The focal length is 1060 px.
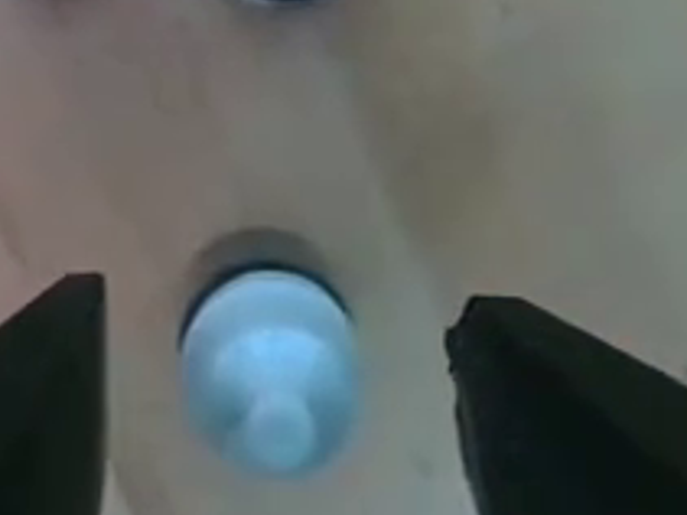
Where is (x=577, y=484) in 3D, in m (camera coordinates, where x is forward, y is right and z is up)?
(0.084, 0.017, -0.017)

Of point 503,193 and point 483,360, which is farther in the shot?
point 503,193

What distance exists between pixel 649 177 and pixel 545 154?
14 millimetres

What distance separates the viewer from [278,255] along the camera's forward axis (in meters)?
0.136

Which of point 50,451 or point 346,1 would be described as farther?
point 346,1

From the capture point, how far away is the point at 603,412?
8.0 centimetres

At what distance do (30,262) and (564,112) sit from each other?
0.071 meters

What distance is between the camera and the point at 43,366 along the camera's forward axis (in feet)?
0.259

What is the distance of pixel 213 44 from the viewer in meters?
0.130

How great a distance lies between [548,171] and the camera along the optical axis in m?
0.140

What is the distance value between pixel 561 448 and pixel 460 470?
6.1cm

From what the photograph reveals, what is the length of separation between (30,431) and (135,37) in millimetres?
71

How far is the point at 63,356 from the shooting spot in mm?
82

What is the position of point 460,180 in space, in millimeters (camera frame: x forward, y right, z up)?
(138, 14, 10)

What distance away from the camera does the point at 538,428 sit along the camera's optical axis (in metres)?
0.089

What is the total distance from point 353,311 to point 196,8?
0.143 ft

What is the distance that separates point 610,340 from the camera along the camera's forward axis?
145 mm

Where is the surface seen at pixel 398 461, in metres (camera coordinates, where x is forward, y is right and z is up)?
(0.143, 0.007, -0.026)

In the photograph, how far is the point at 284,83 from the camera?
132 millimetres

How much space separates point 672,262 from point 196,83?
66mm
